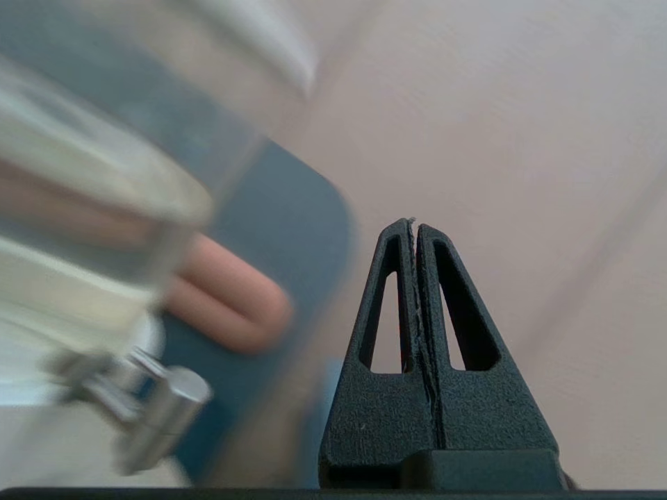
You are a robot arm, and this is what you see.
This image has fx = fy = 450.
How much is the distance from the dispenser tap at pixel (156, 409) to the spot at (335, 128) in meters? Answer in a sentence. They're about 0.864m apart.
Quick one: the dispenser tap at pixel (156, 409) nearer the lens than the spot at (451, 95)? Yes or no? yes
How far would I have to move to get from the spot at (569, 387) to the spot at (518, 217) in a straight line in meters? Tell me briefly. Straight line: 0.408m.
